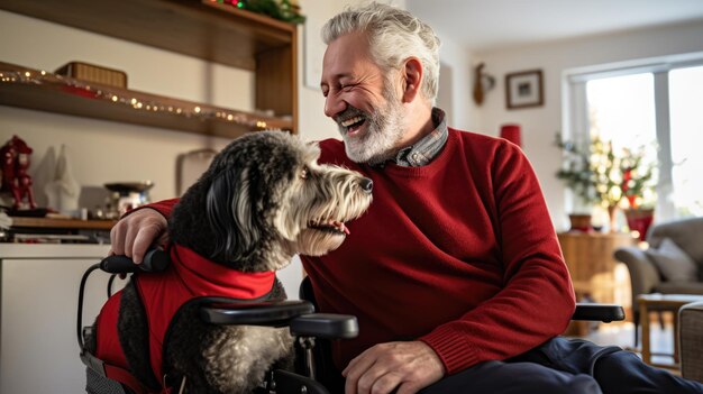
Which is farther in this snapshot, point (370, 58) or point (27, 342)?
point (27, 342)

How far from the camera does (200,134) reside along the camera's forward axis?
11.1 ft

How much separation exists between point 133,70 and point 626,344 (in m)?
4.07

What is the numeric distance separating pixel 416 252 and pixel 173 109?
177 cm

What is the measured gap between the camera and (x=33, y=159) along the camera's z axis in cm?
273

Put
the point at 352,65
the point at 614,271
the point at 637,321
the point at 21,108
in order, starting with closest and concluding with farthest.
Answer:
the point at 352,65
the point at 21,108
the point at 637,321
the point at 614,271

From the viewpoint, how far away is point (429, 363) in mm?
1090

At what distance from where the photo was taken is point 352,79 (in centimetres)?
153

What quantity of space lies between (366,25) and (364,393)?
900 mm

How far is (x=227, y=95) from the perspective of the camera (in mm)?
3547

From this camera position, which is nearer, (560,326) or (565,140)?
(560,326)

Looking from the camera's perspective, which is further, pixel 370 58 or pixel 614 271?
pixel 614 271

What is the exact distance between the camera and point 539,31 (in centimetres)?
661

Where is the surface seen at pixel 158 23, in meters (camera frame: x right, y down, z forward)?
(-0.91, -0.82, 2.95)

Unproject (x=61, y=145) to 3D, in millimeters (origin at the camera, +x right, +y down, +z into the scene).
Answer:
(-1300, -231, 2801)

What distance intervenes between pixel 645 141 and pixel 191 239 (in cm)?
649

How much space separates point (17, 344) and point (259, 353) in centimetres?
138

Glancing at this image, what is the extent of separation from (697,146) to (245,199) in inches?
259

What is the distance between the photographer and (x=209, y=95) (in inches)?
137

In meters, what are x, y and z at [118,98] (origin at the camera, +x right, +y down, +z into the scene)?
(-0.97, -0.41, 2.60)

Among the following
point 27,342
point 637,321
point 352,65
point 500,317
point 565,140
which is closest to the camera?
point 500,317

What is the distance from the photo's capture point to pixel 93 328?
1263 millimetres

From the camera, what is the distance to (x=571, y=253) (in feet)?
19.3
